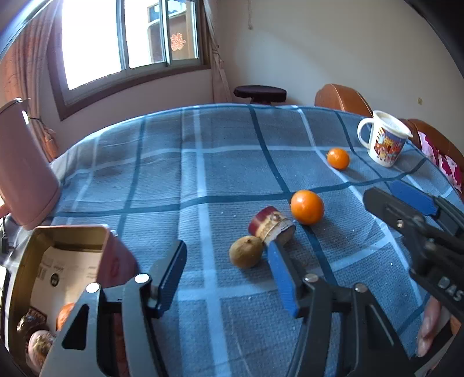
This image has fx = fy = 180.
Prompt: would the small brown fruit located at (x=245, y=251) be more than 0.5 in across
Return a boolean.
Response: true

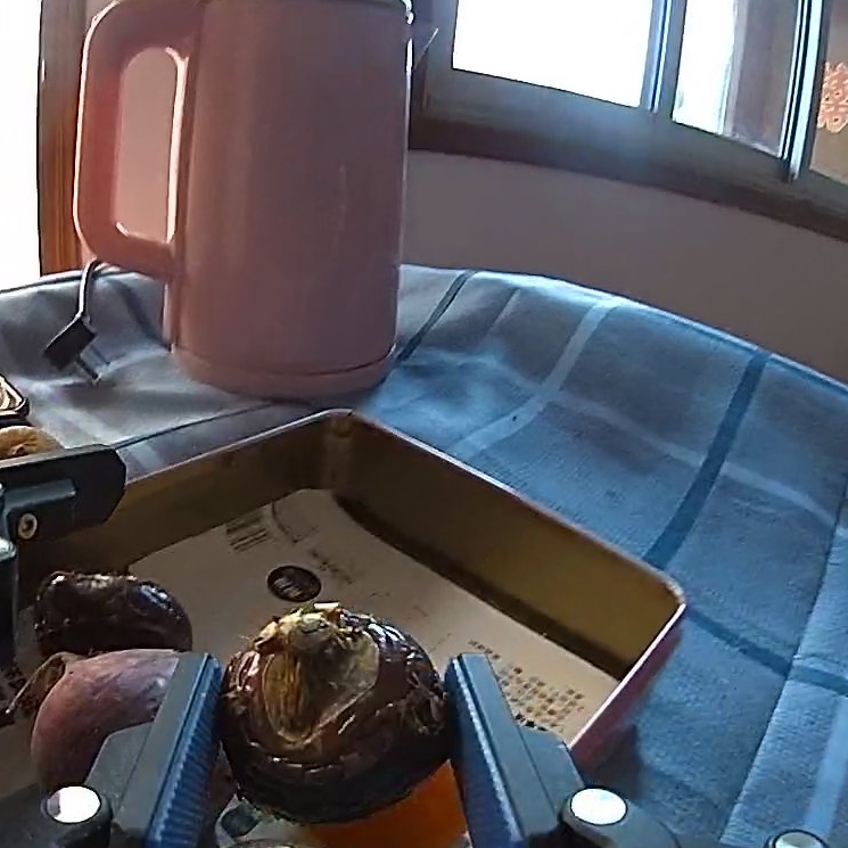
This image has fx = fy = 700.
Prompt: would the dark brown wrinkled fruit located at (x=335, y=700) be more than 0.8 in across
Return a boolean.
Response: true

